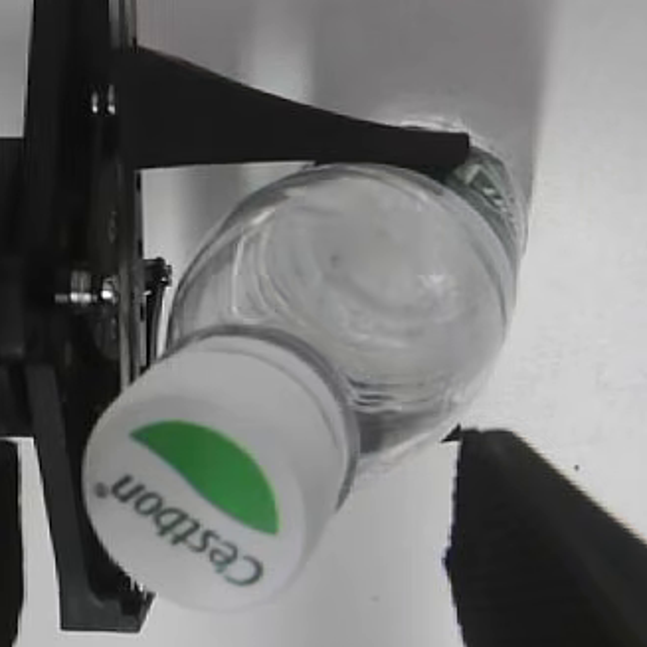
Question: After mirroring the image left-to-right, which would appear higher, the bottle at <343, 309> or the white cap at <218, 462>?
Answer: the bottle

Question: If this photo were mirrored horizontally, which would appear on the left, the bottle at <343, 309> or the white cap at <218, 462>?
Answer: the bottle

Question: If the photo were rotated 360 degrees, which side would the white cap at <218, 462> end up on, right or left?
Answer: left

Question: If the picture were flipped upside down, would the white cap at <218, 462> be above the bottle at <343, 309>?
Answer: yes

